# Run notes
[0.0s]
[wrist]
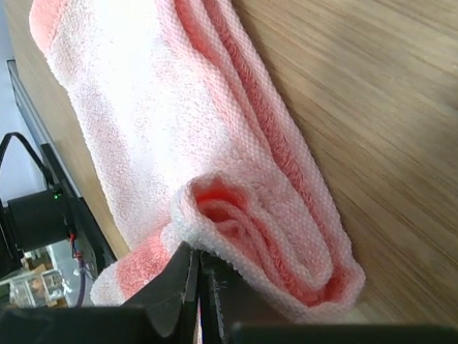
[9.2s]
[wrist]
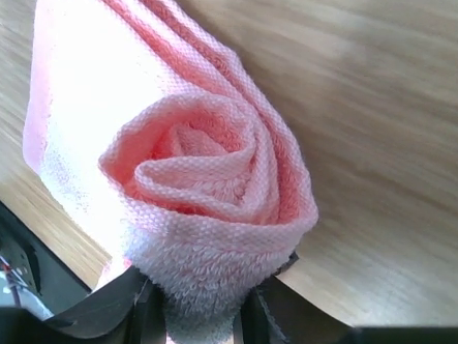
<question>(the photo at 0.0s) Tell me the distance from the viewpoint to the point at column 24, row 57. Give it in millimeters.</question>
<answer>489</answer>
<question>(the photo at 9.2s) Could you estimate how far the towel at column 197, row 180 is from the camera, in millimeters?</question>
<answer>110</answer>
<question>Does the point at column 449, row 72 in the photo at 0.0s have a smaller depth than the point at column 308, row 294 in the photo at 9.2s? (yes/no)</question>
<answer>yes</answer>
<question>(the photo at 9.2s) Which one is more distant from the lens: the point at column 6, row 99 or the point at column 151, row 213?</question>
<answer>point at column 6, row 99</answer>
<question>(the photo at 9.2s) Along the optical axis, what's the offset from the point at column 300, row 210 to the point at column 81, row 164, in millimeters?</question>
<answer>64</answer>
